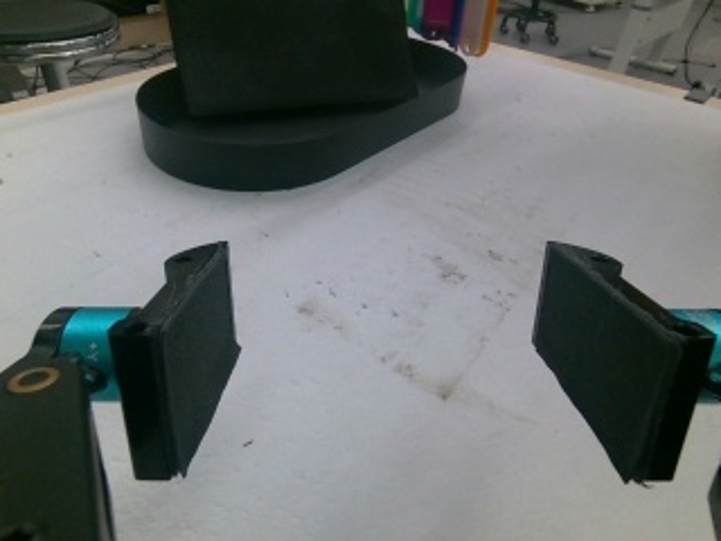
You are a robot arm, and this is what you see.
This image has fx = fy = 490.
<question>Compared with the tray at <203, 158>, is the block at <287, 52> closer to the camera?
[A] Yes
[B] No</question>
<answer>[B]</answer>
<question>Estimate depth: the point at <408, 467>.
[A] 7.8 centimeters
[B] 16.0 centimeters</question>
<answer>[B]</answer>
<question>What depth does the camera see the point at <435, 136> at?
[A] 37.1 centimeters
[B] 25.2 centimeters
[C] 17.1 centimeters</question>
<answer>[A]</answer>
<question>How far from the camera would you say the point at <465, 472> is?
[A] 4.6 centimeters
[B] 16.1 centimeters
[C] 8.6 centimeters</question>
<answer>[B]</answer>
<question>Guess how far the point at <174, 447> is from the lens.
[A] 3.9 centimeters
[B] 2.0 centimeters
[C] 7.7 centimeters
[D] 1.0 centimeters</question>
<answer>[C]</answer>
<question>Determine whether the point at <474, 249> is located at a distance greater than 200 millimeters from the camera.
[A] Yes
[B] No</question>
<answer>[A]</answer>
